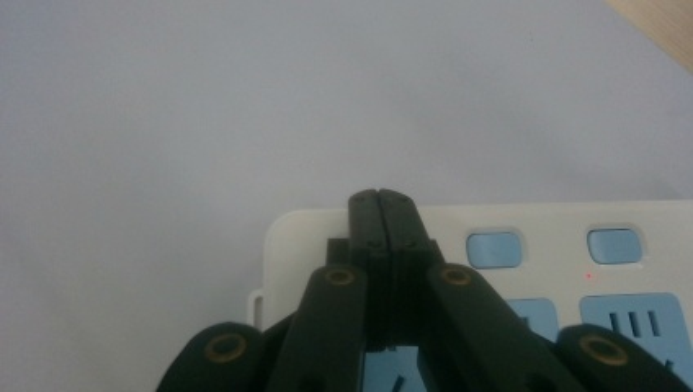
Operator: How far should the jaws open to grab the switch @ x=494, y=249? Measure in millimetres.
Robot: 11 mm
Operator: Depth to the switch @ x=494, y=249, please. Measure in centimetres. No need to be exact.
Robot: 12 cm
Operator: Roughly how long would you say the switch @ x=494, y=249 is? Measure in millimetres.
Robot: 18 mm
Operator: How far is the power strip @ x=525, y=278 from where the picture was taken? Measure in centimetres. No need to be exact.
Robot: 11 cm
